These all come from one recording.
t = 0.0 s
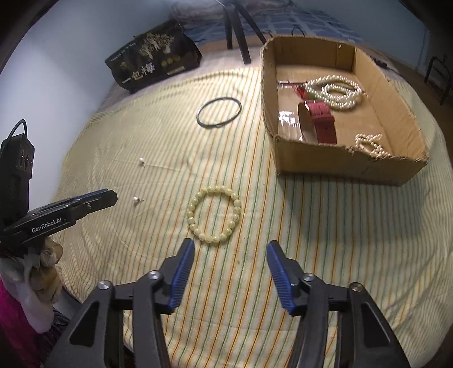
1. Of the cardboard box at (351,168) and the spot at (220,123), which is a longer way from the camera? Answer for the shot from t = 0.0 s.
the spot at (220,123)
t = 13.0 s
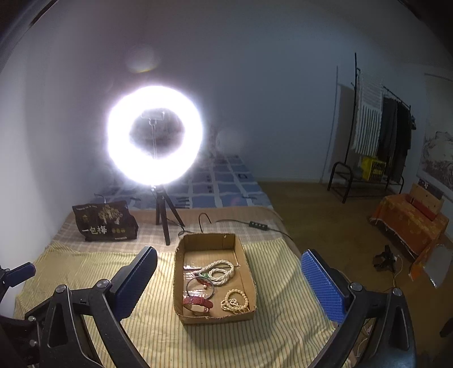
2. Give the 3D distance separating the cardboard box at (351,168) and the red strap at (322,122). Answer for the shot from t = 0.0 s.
0.047 m
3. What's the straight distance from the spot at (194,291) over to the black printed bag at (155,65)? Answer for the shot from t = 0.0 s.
0.475 m
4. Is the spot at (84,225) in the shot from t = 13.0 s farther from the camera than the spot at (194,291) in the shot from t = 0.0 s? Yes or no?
yes
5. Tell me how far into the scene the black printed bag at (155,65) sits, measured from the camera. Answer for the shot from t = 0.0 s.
0.314 m
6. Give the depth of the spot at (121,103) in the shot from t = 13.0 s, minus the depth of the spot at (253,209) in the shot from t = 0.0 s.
0.166 m
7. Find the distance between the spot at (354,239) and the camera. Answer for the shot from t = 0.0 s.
0.130 m
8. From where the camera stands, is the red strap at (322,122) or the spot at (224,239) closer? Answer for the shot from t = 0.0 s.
the red strap at (322,122)
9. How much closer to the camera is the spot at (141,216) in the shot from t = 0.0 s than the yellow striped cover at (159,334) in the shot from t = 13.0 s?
0.060 m
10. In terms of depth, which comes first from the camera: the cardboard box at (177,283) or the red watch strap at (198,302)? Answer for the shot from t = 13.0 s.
the red watch strap
